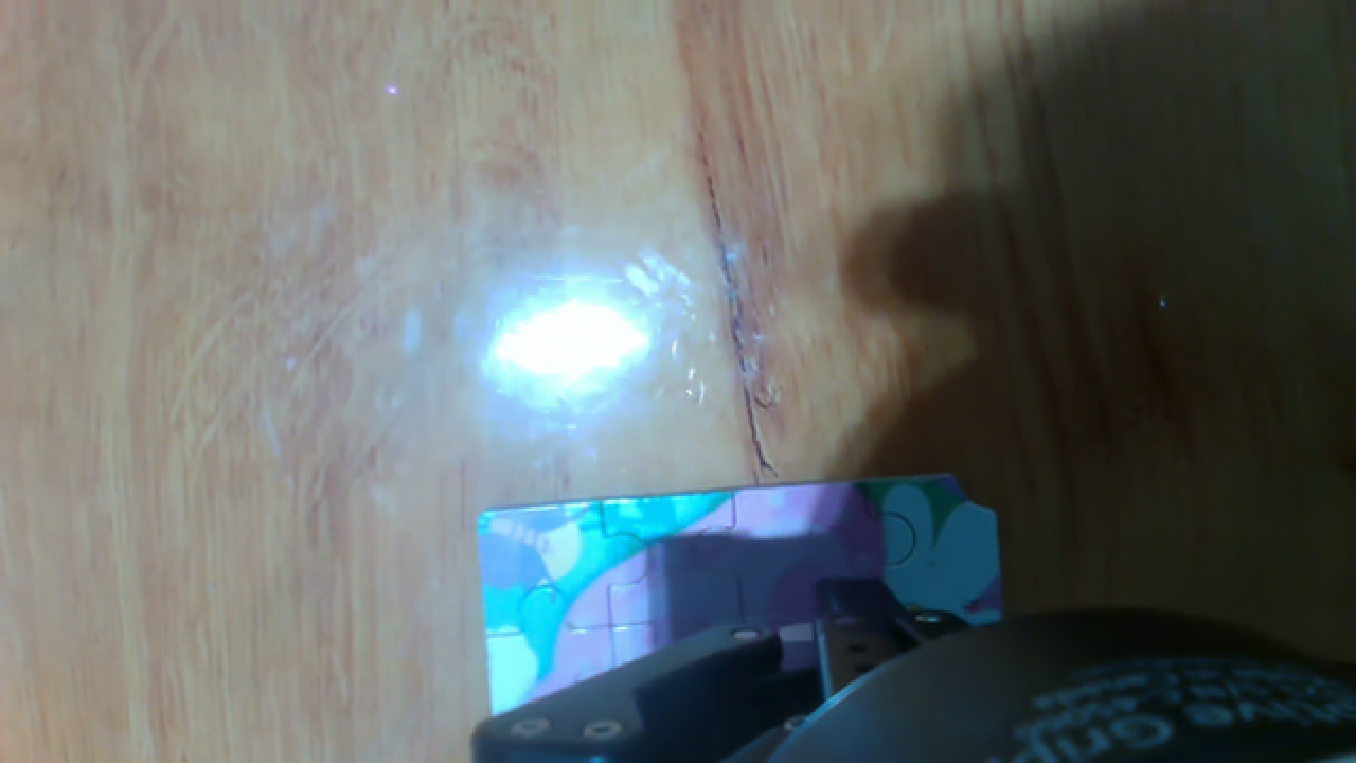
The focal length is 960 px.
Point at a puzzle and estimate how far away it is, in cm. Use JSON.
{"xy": [619, 573], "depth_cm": 22.5}
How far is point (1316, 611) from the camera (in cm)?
22.4
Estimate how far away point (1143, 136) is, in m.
0.22
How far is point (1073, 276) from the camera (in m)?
0.22
